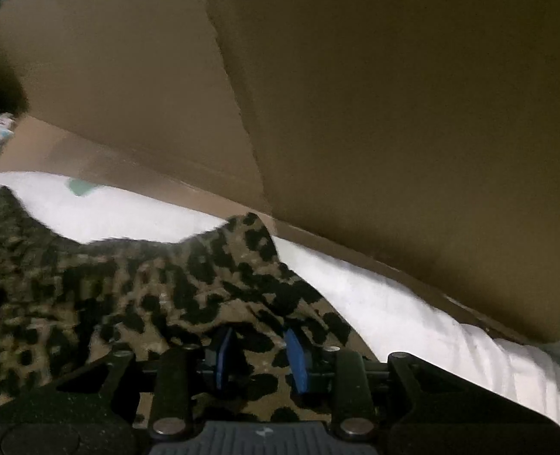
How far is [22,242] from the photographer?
0.627 feet

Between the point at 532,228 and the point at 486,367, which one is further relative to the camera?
the point at 486,367

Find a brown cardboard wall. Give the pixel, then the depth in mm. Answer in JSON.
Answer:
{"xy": [398, 117], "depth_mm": 109}

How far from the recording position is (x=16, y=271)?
172 mm

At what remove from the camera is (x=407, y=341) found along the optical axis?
0.15 m

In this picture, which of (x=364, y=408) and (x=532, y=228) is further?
(x=532, y=228)

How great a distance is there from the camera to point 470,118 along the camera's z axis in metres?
0.09

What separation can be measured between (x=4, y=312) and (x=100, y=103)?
0.681ft

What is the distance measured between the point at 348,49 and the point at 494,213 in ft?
0.28

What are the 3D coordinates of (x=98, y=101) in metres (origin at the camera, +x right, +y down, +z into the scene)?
(-0.174, -0.127, 0.260)

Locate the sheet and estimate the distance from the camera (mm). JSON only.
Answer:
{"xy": [398, 310], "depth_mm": 164}

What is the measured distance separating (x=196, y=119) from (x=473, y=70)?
164 mm

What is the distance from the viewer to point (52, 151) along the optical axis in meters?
0.33

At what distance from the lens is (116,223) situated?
22.5cm

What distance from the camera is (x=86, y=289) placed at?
16.5 centimetres

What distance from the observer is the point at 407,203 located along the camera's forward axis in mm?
142

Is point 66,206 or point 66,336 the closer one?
point 66,336

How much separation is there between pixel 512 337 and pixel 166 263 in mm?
219

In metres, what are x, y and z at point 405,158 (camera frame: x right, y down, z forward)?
(0.051, -0.029, 0.123)
